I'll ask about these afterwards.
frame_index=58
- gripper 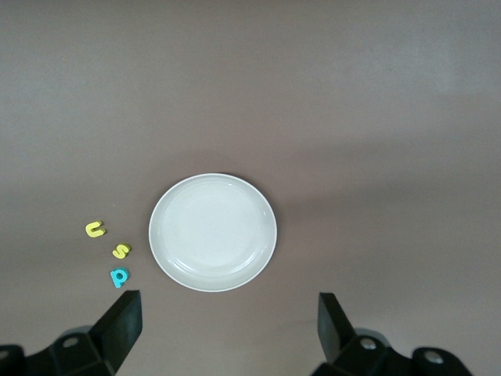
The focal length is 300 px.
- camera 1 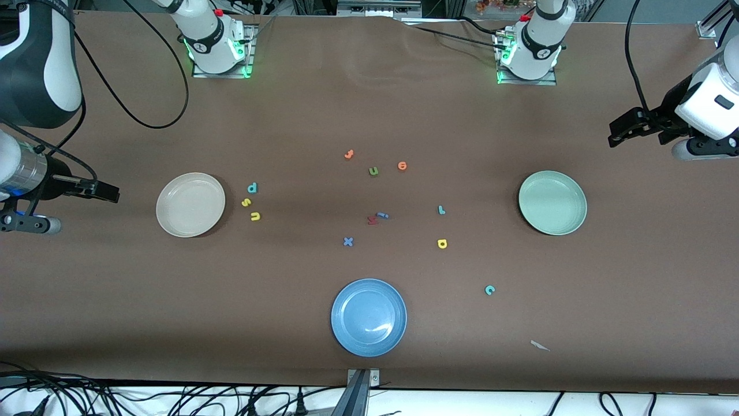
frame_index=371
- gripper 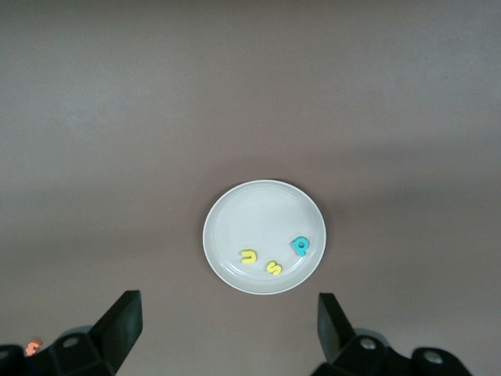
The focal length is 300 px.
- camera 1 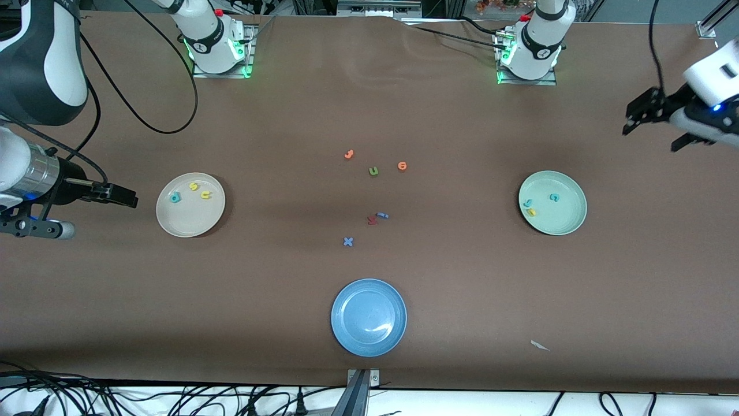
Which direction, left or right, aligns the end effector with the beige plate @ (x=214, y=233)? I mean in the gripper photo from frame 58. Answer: Left
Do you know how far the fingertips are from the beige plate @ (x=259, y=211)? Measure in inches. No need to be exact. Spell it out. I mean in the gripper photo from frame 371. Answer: Thirteen inches
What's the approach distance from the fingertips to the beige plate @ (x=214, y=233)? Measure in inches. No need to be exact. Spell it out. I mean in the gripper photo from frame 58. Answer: Thirteen inches
